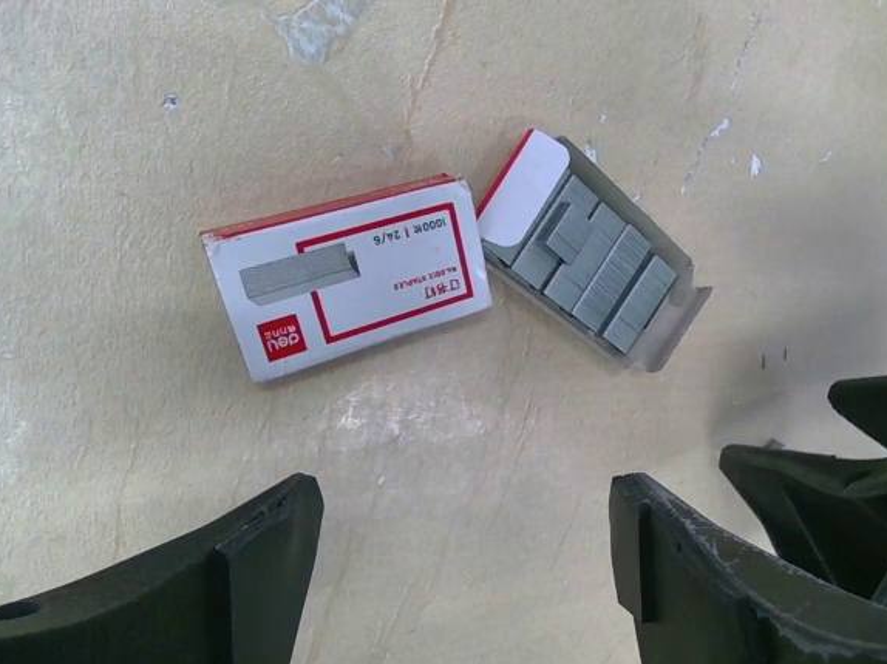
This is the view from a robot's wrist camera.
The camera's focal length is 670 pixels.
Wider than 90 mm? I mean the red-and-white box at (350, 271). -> no
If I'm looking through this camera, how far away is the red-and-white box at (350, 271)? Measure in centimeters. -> 17.0 cm
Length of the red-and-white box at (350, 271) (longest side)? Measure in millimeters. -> 67 mm
